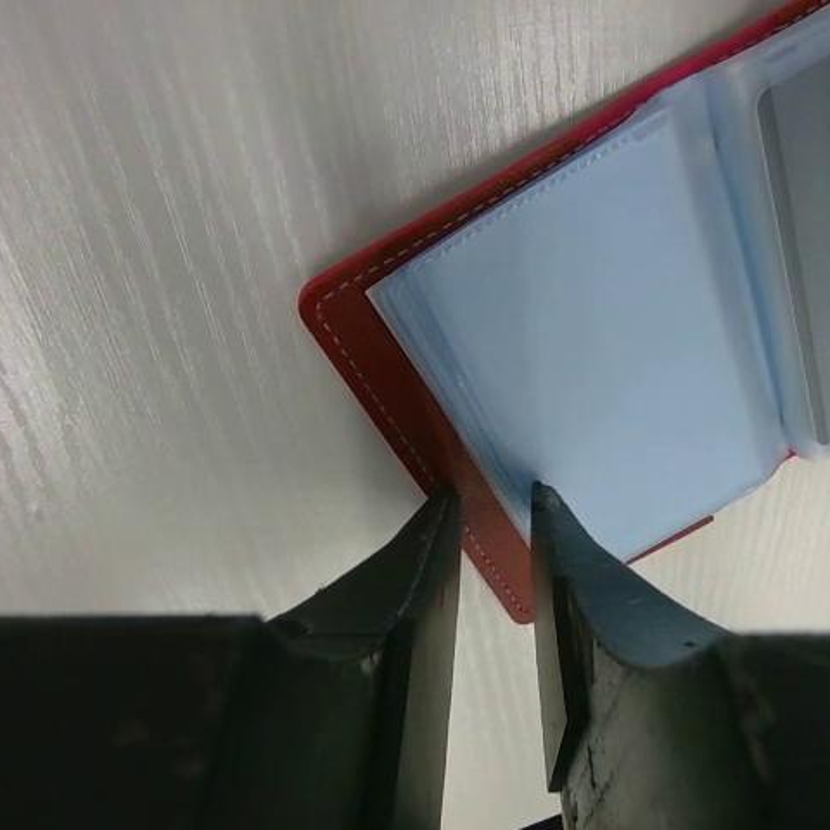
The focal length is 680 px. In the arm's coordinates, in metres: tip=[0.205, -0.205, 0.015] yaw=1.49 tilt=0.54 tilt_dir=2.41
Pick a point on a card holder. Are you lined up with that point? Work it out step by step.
Card holder: at (682, 301)
Where the gripper would land: (493, 502)
Gap right in the picture ≈ 0.039 m
Gap up in the picture ≈ 0.043 m
Picture right, in the arm's axes = (cos(yaw), sin(yaw)) = (cos(1.49), sin(1.49)) = (0.081, 0.997)
Picture up, in the arm's axes = (-sin(yaw), cos(yaw)) = (-0.997, 0.081)
Move = gap right · picture right + gap up · picture up = 0.039 · (0.081, 0.997) + 0.043 · (-0.997, 0.081) = (-0.040, 0.042) m
New position = tip + move = (0.205, -0.205) + (-0.040, 0.042) = (0.165, -0.163) m
Length of the move = √((-0.040)² + 0.042²) = 0.058 m
Lined up (within 0.02 m)? 0.058 ≥ 0.02, so no
